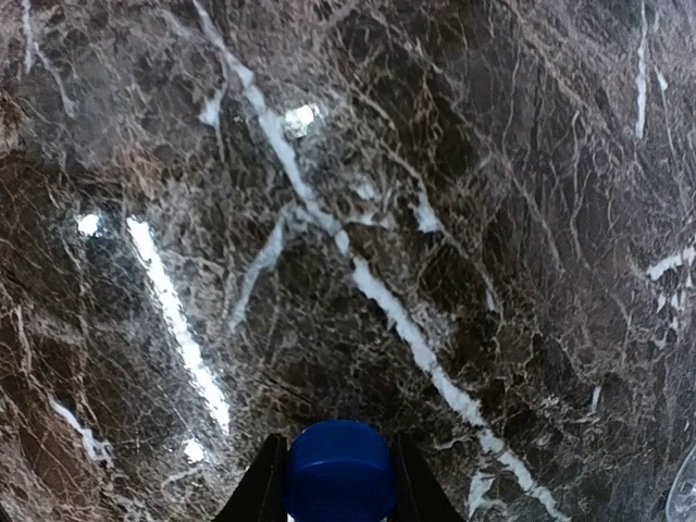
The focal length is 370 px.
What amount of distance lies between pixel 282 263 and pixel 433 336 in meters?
0.048

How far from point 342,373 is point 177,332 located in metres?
0.050

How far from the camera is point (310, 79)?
10.2 centimetres

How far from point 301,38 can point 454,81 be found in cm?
5.0

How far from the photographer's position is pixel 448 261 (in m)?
0.105

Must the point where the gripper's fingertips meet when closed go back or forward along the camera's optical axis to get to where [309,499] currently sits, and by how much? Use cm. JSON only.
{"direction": "back", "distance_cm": 1.9}

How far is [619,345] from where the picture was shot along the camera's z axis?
0.360ft

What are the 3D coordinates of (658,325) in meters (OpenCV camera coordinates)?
(0.130, 0.026, 0.111)

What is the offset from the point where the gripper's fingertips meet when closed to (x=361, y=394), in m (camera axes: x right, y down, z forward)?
(0.007, -0.013, 0.011)

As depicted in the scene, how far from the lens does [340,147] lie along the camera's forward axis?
10.3 cm

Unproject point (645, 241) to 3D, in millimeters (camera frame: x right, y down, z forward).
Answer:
(119, -8, 110)

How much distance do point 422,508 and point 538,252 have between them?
83 millimetres

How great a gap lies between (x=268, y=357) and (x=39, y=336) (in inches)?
3.26

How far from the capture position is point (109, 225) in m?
0.099

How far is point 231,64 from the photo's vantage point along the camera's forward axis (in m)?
0.101

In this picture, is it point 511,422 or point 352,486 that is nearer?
point 352,486

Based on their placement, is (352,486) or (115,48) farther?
(115,48)

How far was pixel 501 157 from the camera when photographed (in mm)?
106

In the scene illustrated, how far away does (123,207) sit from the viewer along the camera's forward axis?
0.327 feet

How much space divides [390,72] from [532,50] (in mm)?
56

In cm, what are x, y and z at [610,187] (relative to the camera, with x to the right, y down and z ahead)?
(9.9, -2.7, 10.8)

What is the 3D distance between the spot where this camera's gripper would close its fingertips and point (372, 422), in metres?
0.016

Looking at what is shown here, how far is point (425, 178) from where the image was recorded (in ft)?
0.342

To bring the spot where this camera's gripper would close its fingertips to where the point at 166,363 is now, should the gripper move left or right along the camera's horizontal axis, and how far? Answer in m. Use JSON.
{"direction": "left", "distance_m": 0.052}
